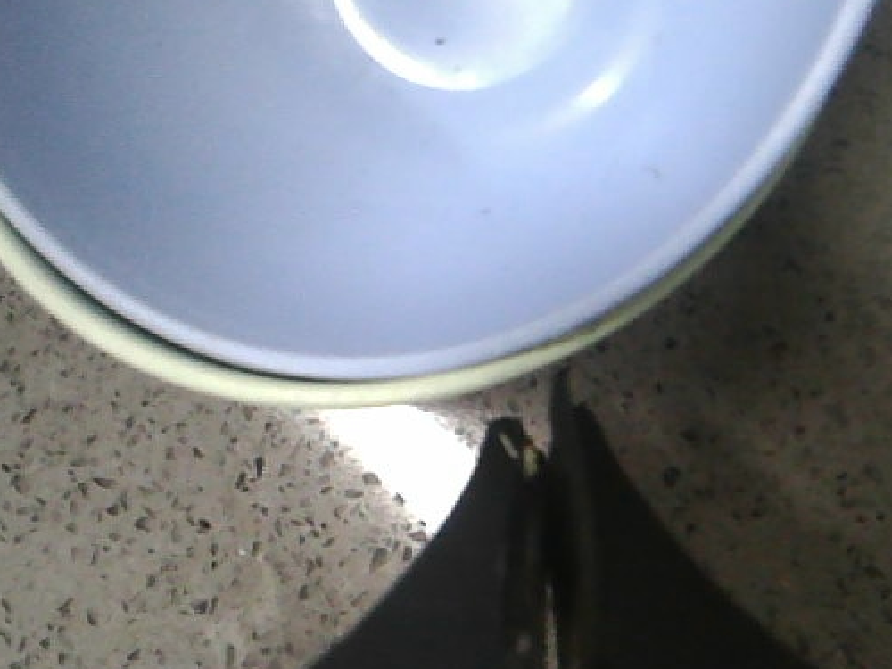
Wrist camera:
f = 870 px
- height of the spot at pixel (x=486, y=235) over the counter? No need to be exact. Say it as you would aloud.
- Three centimetres.
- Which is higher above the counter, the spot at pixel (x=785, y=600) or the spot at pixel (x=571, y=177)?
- The spot at pixel (x=571, y=177).
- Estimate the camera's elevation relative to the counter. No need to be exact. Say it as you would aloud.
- Fifteen centimetres.
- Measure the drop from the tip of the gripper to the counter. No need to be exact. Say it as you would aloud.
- Three centimetres.
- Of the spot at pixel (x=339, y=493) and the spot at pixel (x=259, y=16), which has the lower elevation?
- The spot at pixel (x=339, y=493).
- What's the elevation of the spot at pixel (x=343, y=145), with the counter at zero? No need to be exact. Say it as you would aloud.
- Two centimetres.
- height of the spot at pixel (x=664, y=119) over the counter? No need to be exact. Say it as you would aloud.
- Three centimetres.
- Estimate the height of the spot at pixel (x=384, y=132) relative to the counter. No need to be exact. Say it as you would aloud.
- Two centimetres.
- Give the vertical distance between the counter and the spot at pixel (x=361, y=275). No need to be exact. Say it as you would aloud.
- Four centimetres.
